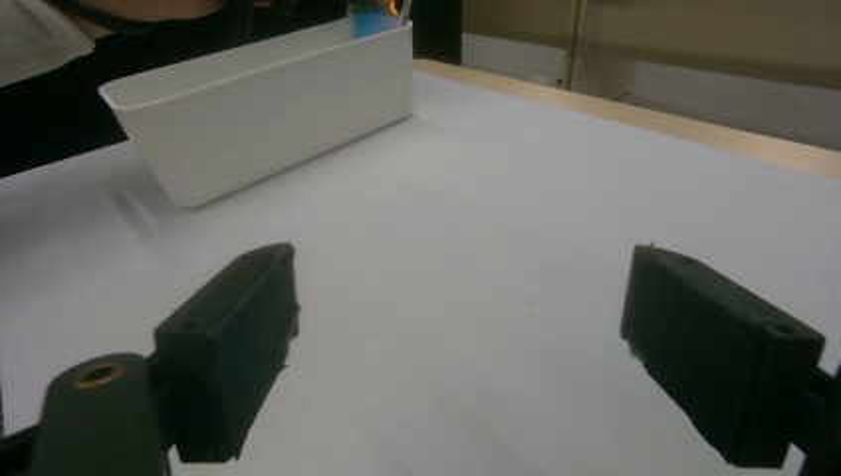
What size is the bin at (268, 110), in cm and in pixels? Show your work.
Real span ≈ 25.3 cm
Opposite edges: (137, 148), (411, 74)
Apparent span = sqrt((411 - 137)^2 + (148 - 74)^2) = 284 px
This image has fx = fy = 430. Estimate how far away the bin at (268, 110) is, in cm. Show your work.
Depth = focal length * real span / apparent span = 430 * 25.3 / 284 = 38.3 cm
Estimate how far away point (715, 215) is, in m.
0.298
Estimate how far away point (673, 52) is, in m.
1.468
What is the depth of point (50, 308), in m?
0.283
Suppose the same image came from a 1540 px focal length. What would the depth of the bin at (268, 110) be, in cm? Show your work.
Depth = focal length * real span / apparent span = 1540 * 25.3 / 284 = 137.2 cm
